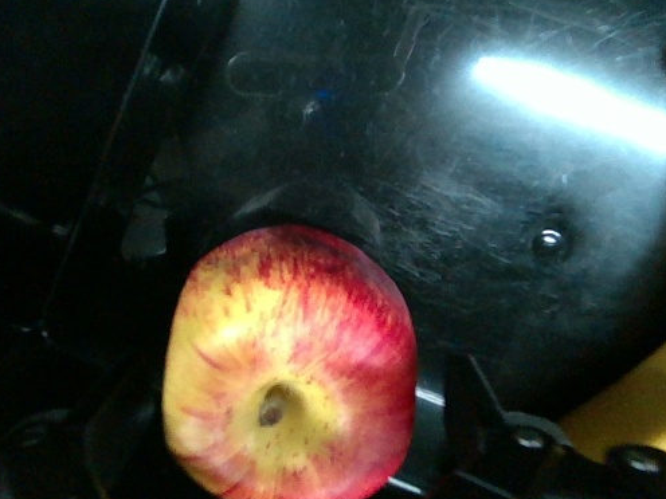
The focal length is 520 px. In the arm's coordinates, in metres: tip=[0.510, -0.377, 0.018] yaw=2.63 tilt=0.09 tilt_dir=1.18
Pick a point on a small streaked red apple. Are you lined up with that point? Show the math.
Small streaked red apple: pixel (289, 388)
Going straight down, the gripper lands at: (297, 388)
Gap right in the picture ≈ 0.001 m
Gap up in the picture ≈ 0.025 m
Picture right, in the arm's axes = (cos(yaw), sin(yaw)) = (cos(2.63), sin(2.63)) = (-0.872, 0.490)
Picture up, in the arm's axes = (-sin(yaw), cos(yaw)) = (-0.490, -0.872)
Move = gap right · picture right + gap up · picture up = 0.001 · (-0.872, 0.490) + 0.025 · (-0.490, -0.872) = (-0.013, -0.021) m
Goal = tip + move = (0.510, -0.377) + (-0.013, -0.021) = (0.497, -0.398) m
Distance to move = √((-0.013)² + (-0.021)²) = 0.025 m
Lined up (within 0.02 m)? 0.025 ≥ 0.02, so no
